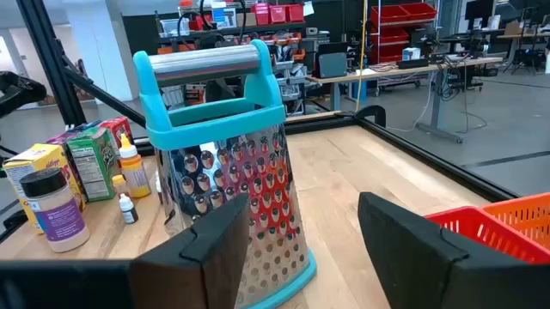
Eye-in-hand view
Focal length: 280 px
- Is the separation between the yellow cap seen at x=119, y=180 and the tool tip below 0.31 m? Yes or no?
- no
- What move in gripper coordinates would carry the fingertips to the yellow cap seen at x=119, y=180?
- It's 0.265 m left, 0.139 m down and 0.306 m forward in the gripper's frame.
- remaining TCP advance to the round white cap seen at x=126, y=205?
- Looks like 0.276 m.
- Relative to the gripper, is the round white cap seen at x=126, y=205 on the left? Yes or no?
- yes
